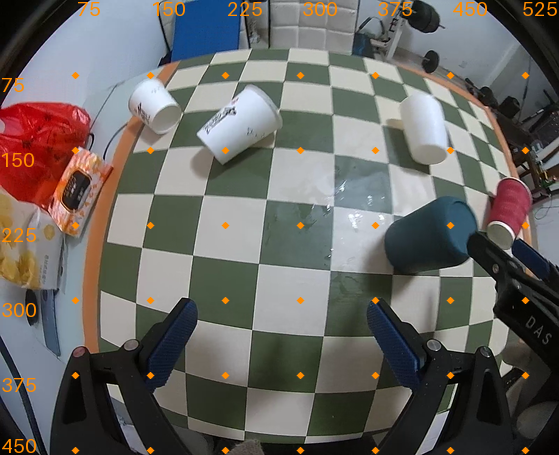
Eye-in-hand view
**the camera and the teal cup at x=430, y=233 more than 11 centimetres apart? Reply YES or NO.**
YES

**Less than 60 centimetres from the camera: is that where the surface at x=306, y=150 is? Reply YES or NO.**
YES

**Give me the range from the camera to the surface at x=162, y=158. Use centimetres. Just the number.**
26.6

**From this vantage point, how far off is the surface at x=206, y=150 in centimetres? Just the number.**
26.6

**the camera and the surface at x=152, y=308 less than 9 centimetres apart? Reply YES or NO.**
NO

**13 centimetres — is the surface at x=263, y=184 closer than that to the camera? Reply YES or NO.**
NO

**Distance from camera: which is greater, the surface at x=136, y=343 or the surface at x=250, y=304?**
surface at x=250, y=304

